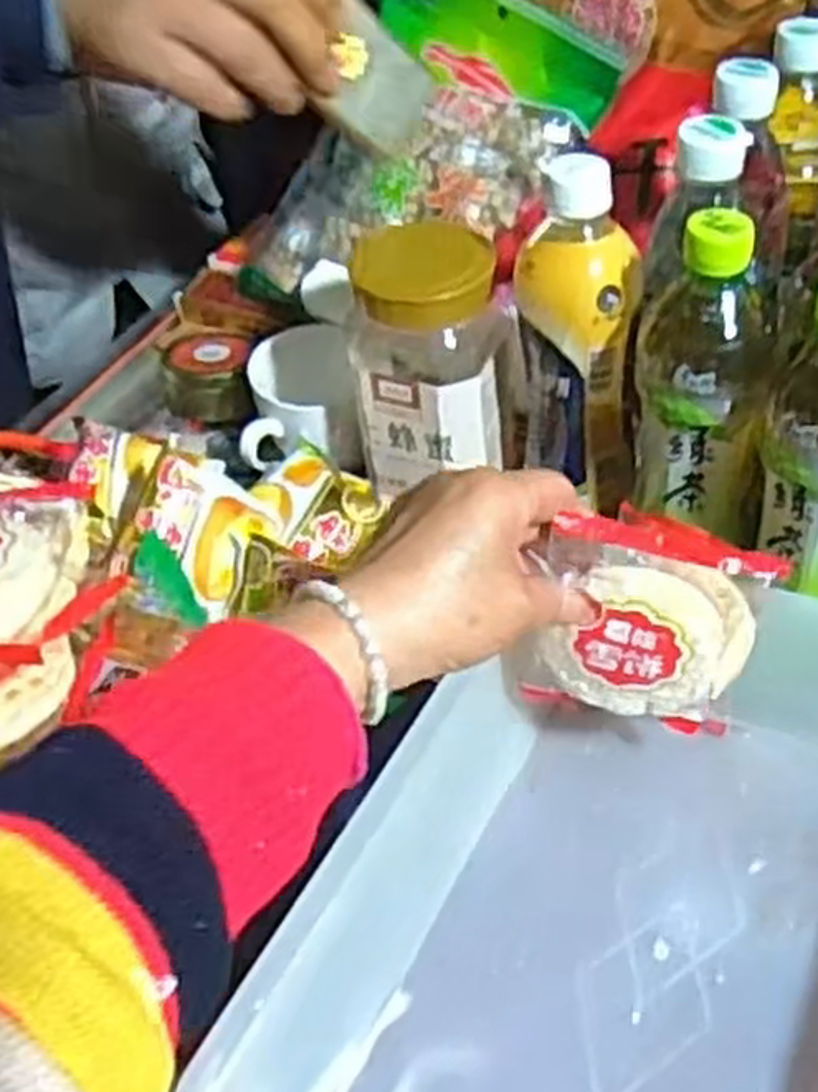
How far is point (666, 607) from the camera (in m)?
0.484
